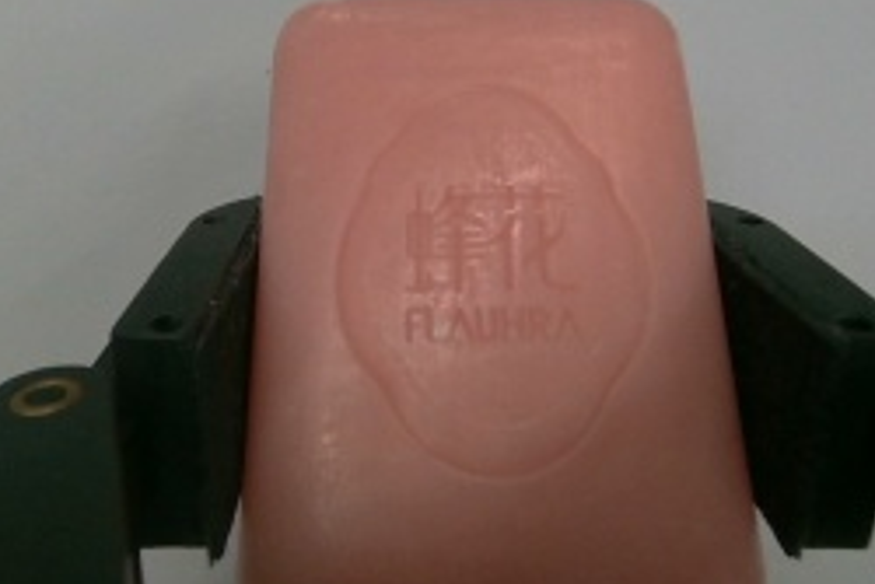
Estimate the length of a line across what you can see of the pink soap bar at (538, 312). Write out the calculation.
Physical size ≈ 4.5 cm
Opposite edges: (260, 312), (719, 312)
Size in pixels = 719 − 260 = 459 px
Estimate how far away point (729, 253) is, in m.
0.081
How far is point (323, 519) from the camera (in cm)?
6.6
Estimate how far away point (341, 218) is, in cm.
7.4
